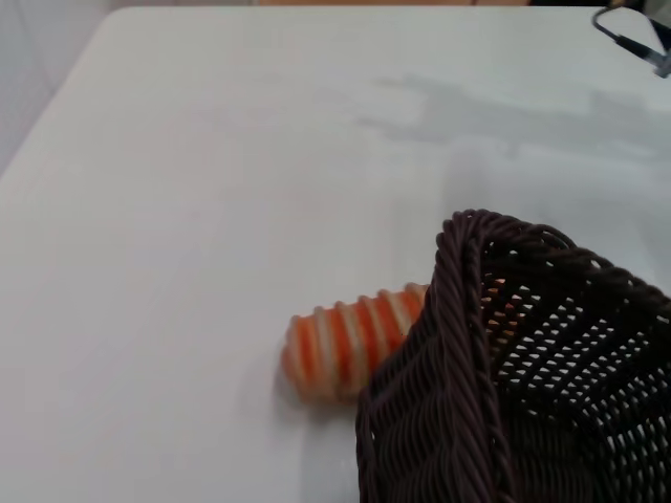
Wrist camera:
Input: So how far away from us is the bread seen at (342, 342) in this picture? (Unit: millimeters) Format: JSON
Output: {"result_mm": 390}
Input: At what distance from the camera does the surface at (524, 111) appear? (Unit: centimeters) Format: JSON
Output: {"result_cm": 62.1}
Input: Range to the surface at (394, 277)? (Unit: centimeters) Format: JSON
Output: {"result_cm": 48.3}
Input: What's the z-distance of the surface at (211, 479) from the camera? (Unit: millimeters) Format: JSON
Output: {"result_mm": 381}
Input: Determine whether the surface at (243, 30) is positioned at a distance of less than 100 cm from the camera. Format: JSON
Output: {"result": true}
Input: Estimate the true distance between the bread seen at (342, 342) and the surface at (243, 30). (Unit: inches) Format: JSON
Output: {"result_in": 19.2}
